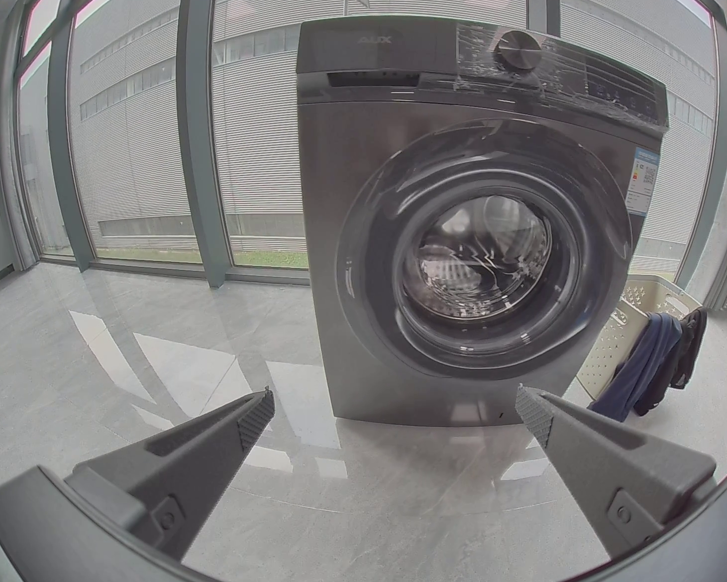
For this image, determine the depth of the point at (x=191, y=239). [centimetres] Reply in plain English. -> From the lens, the point at (x=191, y=239) is about 131.5 centimetres away.
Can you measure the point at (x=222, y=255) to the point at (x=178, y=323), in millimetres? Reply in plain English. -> A string stretched from the point at (x=222, y=255) to the point at (x=178, y=323) would measure 428 millimetres.
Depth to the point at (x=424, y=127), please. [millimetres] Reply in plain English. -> In camera coordinates, the point at (x=424, y=127) has a depth of 287 millimetres.
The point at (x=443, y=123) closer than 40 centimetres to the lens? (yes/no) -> yes
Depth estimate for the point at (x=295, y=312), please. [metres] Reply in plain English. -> Relative to the camera, the point at (x=295, y=312) sits at a depth of 1.107 metres.
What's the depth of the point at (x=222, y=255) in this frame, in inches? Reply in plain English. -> The range from the camera to the point at (x=222, y=255) is 50.6 inches.
